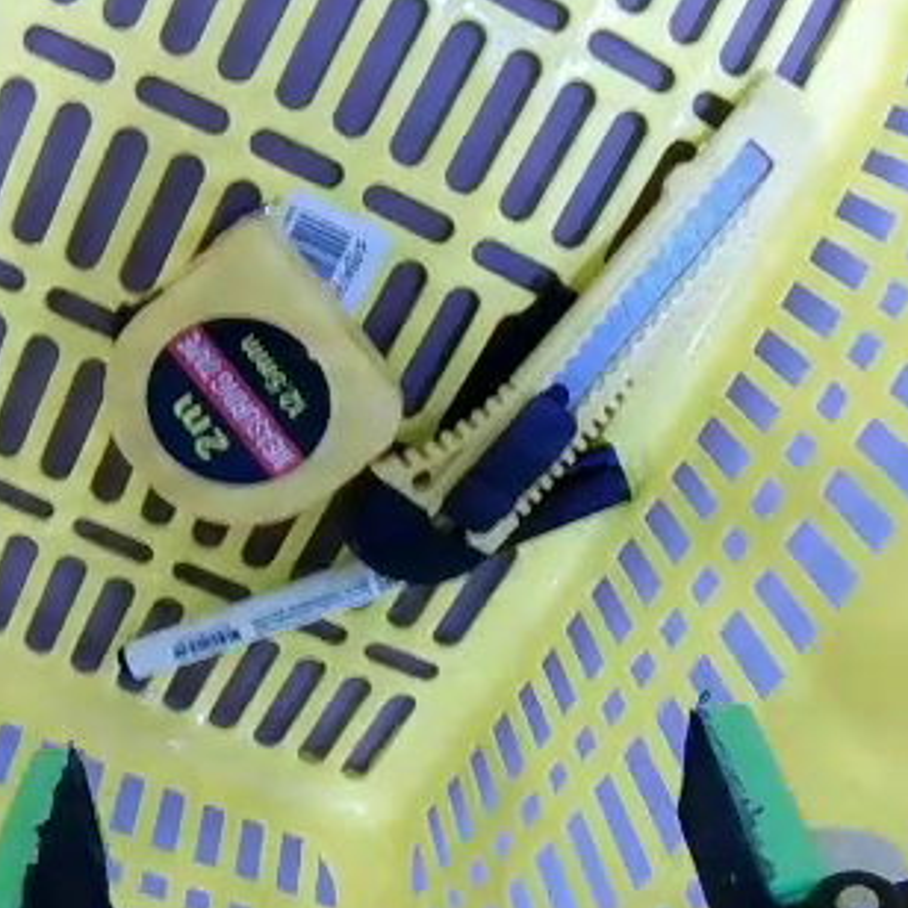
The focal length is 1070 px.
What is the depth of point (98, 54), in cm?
22.1
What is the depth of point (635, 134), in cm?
22.6
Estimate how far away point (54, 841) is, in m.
0.117
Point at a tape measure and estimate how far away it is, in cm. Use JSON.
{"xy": [252, 396], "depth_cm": 22.6}
